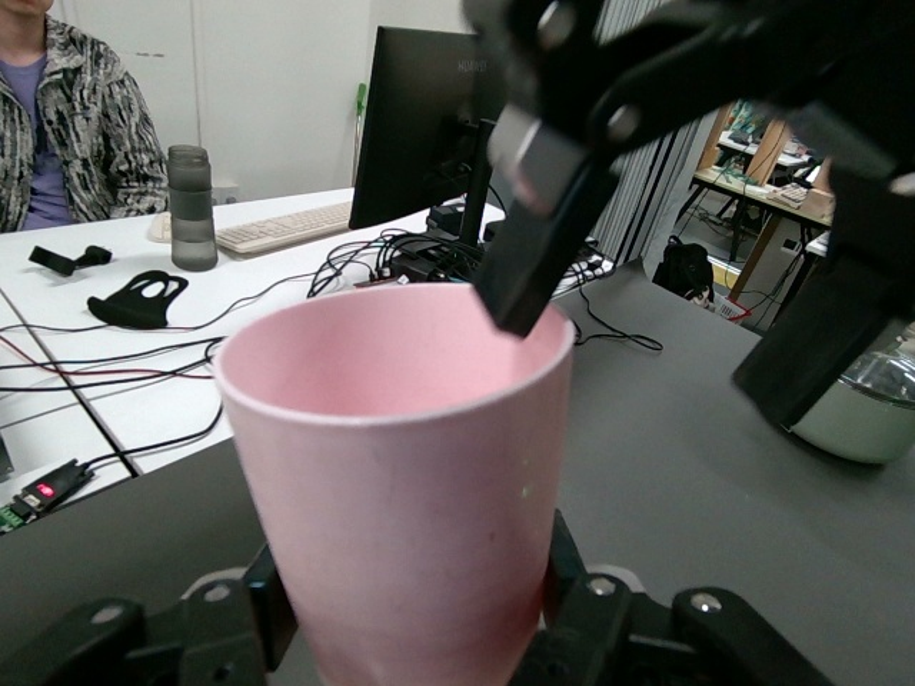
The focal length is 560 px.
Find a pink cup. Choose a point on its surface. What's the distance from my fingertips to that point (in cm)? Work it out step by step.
Where the fingertips would meet: pixel (427, 558), depth ≈ 16.4 cm
Pink cup: pixel (398, 425), depth ≈ 8.2 cm
Ahead = object depth - fingertip depth = 8.2 - 16.4 = -8.2 cm
Right of the fingertips ≈ 0.1 cm
Down from the fingertips ≈ -5.1 cm
Straight-line distance = √(ahead² + right² + down²) = √((-8.2)² + 0.1² + (-5.1)²) = 9.7 cm
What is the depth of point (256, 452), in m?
0.09
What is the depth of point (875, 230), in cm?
14.4
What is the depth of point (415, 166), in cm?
99.1
